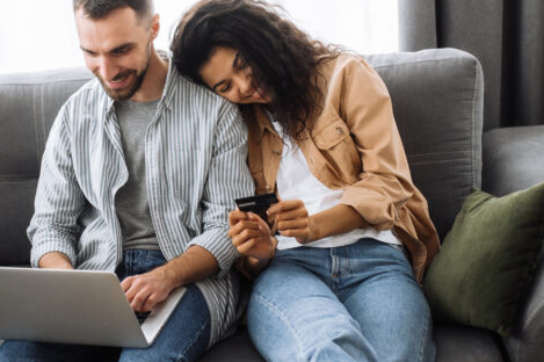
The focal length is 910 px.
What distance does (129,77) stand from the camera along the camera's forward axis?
1.80 metres

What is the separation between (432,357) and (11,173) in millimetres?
1065

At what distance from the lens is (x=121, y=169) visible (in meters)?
1.84

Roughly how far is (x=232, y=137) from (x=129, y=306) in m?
0.52

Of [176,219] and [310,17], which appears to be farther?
[310,17]

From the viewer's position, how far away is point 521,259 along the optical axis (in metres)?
1.66

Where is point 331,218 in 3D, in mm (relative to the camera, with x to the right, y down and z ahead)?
(112, 73, 1747)

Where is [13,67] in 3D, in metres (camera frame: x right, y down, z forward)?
(-0.75, -0.33, 2.63)

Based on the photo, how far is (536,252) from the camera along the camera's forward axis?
5.47 ft

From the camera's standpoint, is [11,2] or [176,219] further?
[11,2]

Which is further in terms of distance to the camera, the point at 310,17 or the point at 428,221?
the point at 310,17

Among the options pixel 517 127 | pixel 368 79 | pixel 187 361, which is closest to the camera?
pixel 187 361

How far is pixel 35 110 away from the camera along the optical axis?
6.86 feet

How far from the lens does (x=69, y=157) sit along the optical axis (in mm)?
1895

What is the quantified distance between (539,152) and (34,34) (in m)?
1.42

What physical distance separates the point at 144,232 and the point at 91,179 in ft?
0.51

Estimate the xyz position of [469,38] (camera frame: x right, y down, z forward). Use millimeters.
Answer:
(502, -361, 2401)

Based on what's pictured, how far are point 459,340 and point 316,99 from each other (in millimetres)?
560

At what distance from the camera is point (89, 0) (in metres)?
1.72

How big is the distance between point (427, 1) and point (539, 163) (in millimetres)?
557

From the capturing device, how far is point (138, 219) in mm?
1873

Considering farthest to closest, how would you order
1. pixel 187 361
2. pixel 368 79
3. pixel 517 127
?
pixel 517 127 → pixel 368 79 → pixel 187 361

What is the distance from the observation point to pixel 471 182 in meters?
2.06
